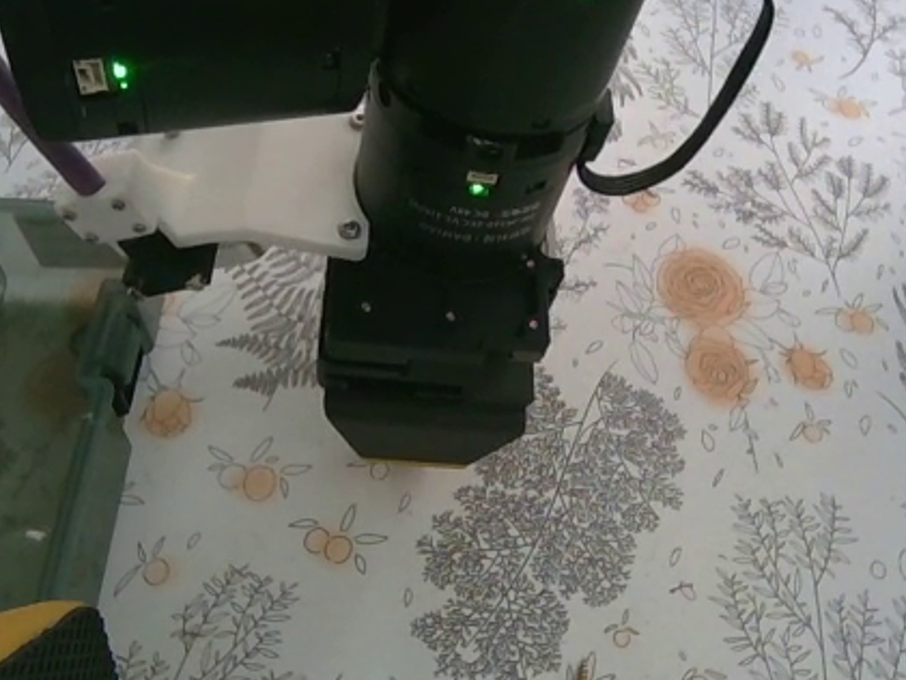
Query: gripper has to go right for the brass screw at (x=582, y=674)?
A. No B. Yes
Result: B
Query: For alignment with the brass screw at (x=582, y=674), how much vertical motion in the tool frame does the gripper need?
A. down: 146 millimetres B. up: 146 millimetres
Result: A
